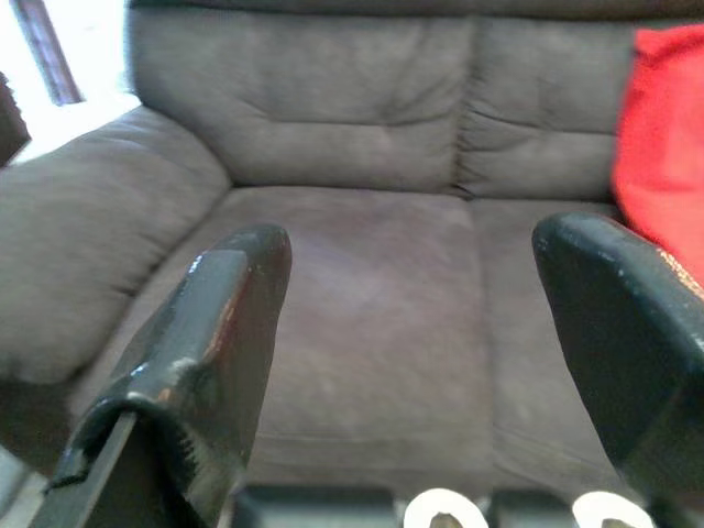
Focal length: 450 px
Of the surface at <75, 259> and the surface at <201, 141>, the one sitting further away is the surface at <201, 141>.
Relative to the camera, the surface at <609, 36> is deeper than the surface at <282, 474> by 248 mm.
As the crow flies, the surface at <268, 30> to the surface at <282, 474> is 735 mm.
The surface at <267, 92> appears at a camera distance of 824 mm.
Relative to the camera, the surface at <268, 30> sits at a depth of 812 mm.
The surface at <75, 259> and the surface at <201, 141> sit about 390 mm from each other.
